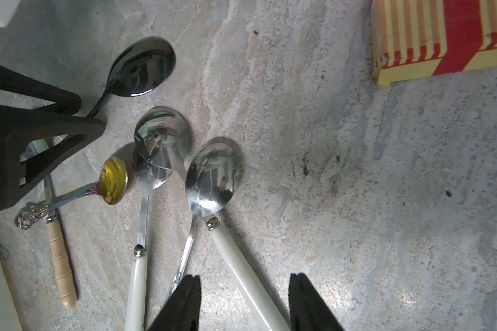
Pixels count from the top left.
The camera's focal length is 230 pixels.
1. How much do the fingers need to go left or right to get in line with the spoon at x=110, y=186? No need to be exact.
4 in to the left
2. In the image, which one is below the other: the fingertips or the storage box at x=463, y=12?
the fingertips
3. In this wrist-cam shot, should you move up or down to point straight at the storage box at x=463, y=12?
up
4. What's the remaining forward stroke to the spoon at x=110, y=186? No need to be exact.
3 in
